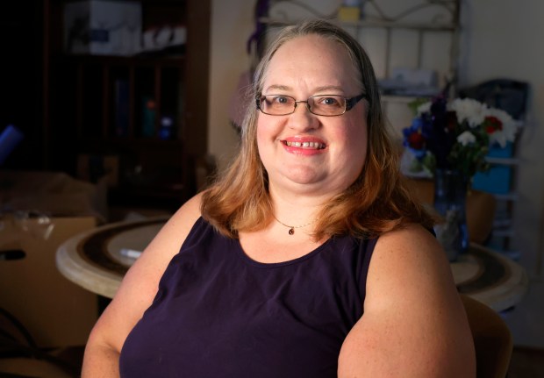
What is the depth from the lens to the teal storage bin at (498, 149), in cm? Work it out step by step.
Edge pixels: (489, 149), (513, 150)
Physical size parallel to the image plane ≈ 12.7 cm
Apparent size = sqrt((513 - 489)^2 + (150 - 149)^2) = 24 px
Focal length ≈ 700 px
Depth = focal length * physical size / apparent size = 700 * 12.7 / 24 = 370.4 cm
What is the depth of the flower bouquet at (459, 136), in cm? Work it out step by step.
Edge pixels: (402, 133), (516, 133)
Physical size parallel to the image plane ≈ 31.9 cm
Apparent size = 516 - 402 = 114 px
Depth = focal length * physical size / apparent size = 700 * 31.9 / 114 = 195.9 cm
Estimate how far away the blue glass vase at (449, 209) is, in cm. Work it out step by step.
Edge pixels: (450, 170), (452, 261)
Physical size parallel to the image plane ≈ 25.6 cm
Apparent size = sqrt((452 - 450)^2 + (261 - 170)^2) = 91 px
Depth = focal length * physical size / apparent size = 700 * 25.6 / 91 = 196.9 cm
